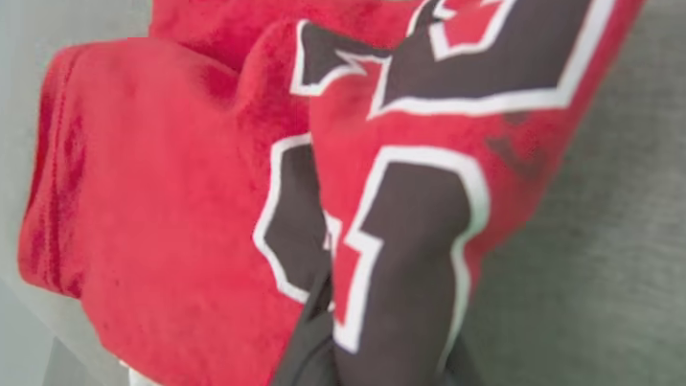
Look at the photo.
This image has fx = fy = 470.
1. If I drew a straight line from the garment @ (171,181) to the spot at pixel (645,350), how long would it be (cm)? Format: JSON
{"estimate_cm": 15.3}
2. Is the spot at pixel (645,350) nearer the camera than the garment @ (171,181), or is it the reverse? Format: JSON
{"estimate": "spot at pixel (645,350)"}
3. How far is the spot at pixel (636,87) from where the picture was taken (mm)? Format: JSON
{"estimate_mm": 104}
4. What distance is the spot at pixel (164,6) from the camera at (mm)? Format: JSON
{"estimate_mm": 206}
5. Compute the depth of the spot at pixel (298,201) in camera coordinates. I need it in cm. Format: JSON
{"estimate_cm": 13.0}
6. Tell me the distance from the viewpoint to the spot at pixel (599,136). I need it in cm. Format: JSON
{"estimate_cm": 10.8}
